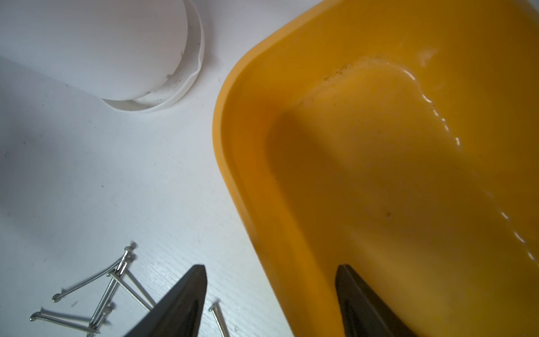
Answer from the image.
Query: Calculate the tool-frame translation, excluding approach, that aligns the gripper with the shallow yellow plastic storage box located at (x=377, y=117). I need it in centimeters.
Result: You'd move 8.4 cm right and 5.3 cm up.
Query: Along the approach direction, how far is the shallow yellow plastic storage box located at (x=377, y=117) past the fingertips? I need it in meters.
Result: Roughly 0.089 m.
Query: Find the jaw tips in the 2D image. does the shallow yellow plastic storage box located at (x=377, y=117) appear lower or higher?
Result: The shallow yellow plastic storage box located at (x=377, y=117) is higher in the 2D image.
